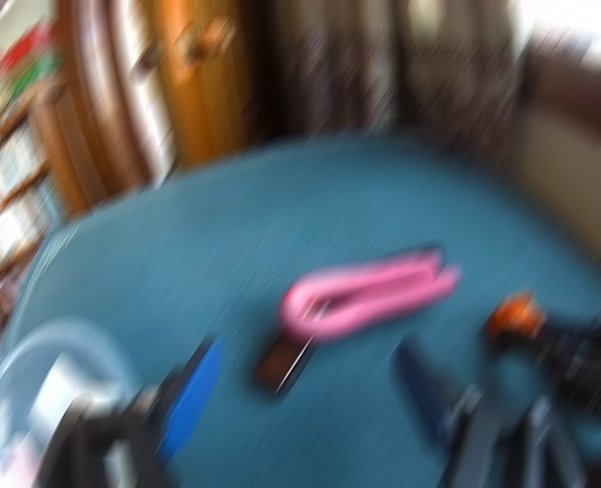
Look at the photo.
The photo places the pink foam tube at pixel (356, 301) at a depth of 143 millimetres.
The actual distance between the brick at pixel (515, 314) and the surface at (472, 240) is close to 102 millimetres.
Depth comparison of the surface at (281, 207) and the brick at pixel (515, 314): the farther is the surface at (281, 207).
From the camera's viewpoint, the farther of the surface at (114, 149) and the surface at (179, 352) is the surface at (114, 149).
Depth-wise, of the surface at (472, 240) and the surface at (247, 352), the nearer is the surface at (247, 352).
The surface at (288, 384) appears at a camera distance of 131 millimetres.
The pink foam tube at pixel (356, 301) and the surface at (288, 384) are 59 millimetres apart.
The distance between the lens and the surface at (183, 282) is 215 millimetres.
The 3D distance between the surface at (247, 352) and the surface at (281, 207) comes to 165 millimetres.
